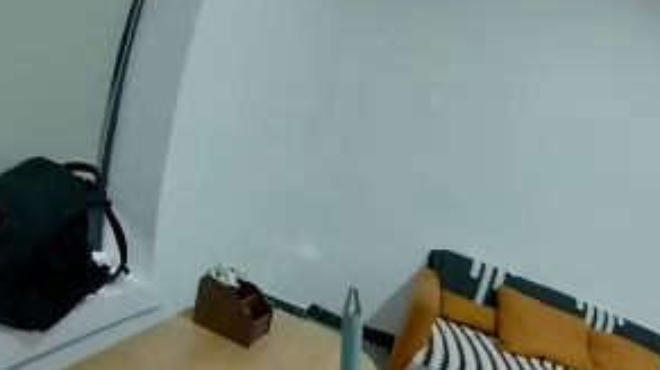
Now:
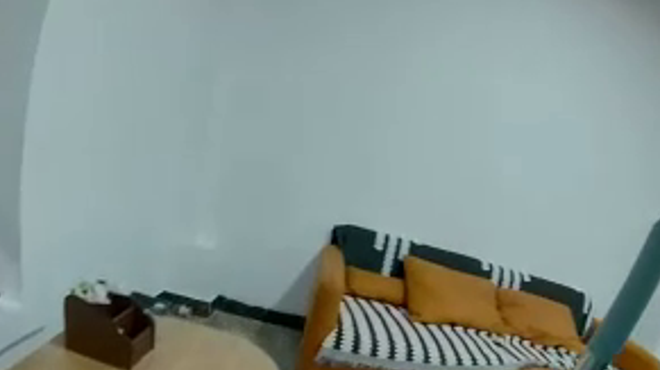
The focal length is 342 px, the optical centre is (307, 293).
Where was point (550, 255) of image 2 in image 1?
[643, 299]
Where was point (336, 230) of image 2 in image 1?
[433, 254]
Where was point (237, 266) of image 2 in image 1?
[335, 279]
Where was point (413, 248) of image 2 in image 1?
[508, 279]
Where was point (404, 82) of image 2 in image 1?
[511, 115]
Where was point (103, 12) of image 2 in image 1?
[242, 37]
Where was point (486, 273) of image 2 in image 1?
[580, 312]
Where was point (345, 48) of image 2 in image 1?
[455, 80]
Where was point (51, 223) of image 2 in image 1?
[182, 217]
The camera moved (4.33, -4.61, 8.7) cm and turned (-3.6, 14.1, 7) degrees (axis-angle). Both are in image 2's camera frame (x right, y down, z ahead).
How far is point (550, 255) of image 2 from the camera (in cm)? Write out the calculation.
In image 1: (643, 299)
Lens distortion: too large to triangulate
Estimated depth ≈ 169.8 cm
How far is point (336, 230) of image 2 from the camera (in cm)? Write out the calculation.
In image 1: (433, 254)
Lens distortion: small
Without the rotation = (433, 254) rotated by (3.6, -14.1, -7) degrees = (338, 225)
Parallax in y = 225 - 230 = -5 px, too small to triangulate
Estimated depth ≈ 168.7 cm
